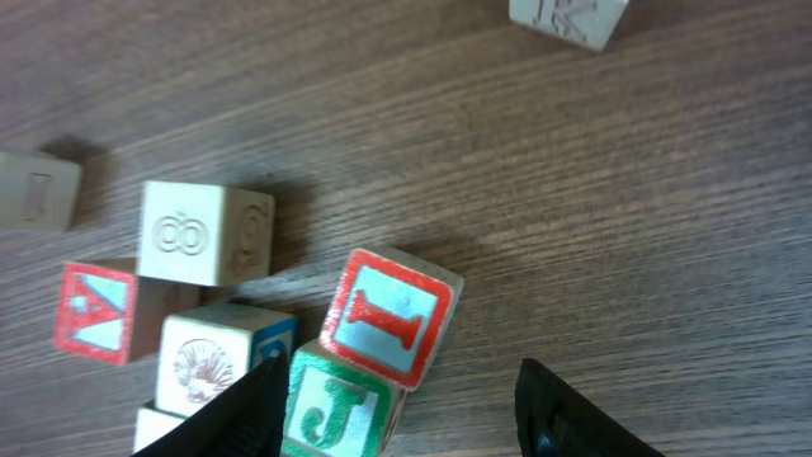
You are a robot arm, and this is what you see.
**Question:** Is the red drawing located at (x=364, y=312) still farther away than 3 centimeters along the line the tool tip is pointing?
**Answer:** No.

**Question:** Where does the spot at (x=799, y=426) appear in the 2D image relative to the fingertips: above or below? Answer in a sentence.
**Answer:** The spot at (x=799, y=426) appears below the fingertips in the 2D image.

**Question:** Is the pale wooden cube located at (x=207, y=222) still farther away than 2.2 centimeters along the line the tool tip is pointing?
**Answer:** Yes.

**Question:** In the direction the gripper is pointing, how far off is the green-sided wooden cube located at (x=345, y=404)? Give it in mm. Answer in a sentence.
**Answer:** Depth-wise, along the approach, the green-sided wooden cube located at (x=345, y=404) lies in front of the fingers by 9 millimeters.

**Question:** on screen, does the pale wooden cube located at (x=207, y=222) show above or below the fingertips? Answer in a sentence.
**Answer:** In the image, the pale wooden cube located at (x=207, y=222) is above the fingertips.

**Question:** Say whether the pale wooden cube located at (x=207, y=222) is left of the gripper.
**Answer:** Yes.

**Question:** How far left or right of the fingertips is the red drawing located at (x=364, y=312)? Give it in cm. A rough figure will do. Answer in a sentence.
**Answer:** The left/right gap between the gripper fingers and the red drawing located at (x=364, y=312) measures 1 centimeter left.

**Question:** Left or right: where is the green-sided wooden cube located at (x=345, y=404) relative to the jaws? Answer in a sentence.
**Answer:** To center on the green-sided wooden cube located at (x=345, y=404), the arm must translate left.

